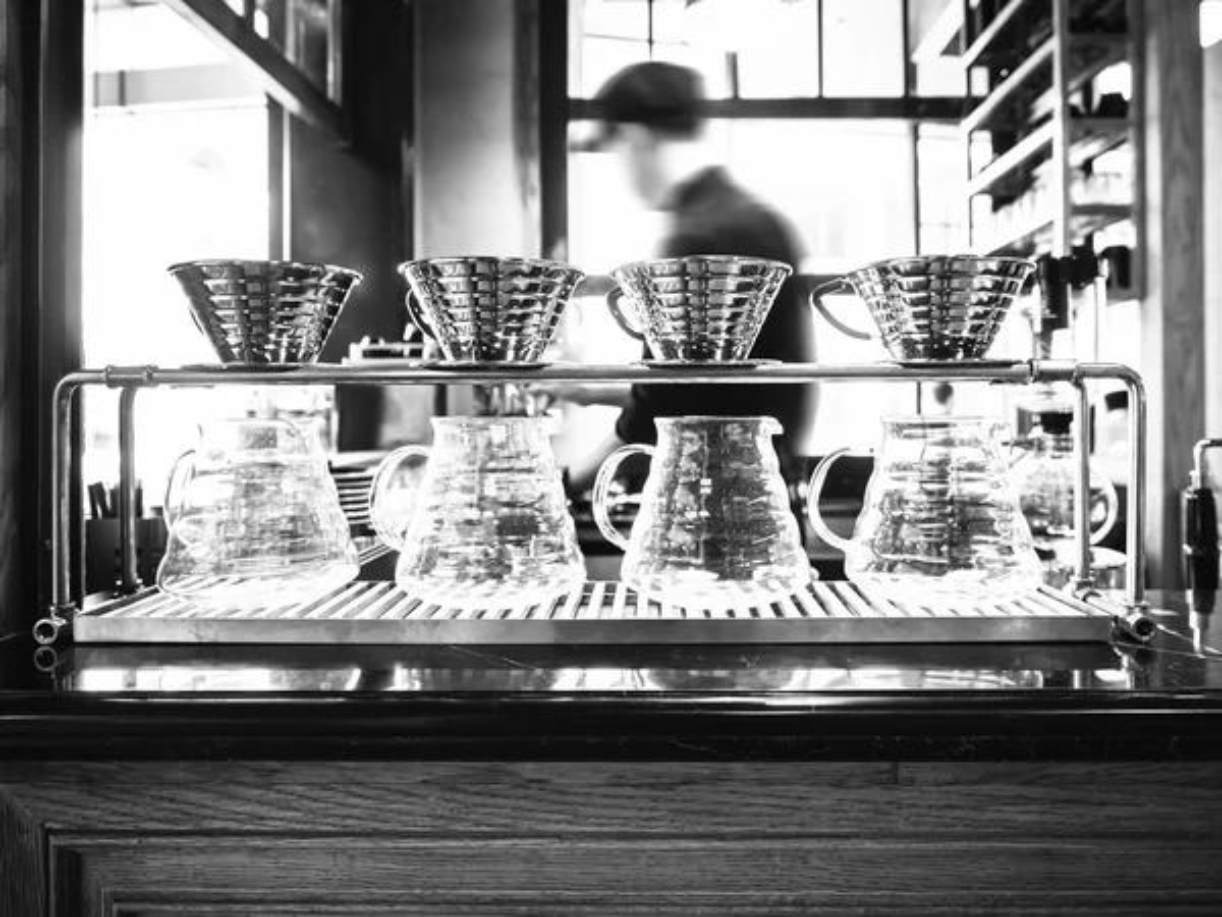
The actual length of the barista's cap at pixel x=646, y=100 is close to 0.284 meters.
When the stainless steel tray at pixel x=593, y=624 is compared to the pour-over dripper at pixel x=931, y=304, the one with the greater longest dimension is the stainless steel tray.
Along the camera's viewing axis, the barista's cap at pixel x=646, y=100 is 2.890 meters out.
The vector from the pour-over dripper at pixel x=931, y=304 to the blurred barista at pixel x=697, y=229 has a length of 1.992 meters.
